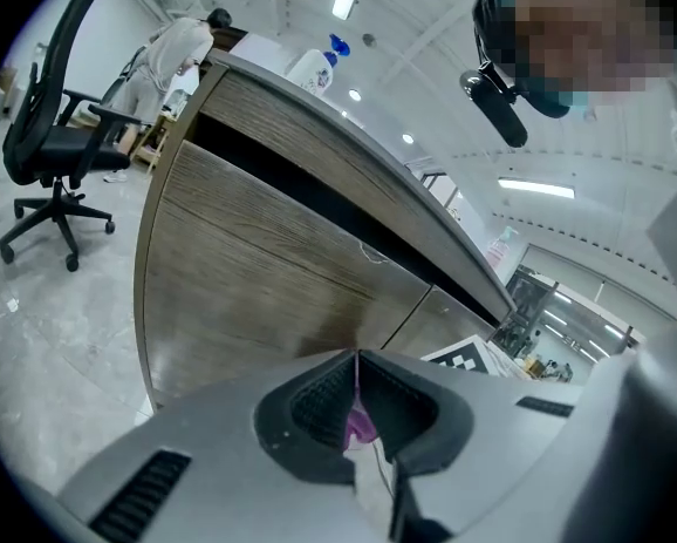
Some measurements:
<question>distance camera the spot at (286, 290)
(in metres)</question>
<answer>~0.204 metres</answer>
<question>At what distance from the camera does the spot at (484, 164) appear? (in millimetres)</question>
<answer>~2193 millimetres</answer>
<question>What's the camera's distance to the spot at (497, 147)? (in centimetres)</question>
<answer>~165.3 centimetres</answer>
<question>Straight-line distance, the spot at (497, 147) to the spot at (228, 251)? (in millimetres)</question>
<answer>~3423 millimetres</answer>
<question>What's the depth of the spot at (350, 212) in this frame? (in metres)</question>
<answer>~0.184 metres</answer>
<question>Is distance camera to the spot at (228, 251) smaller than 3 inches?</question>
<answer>no</answer>
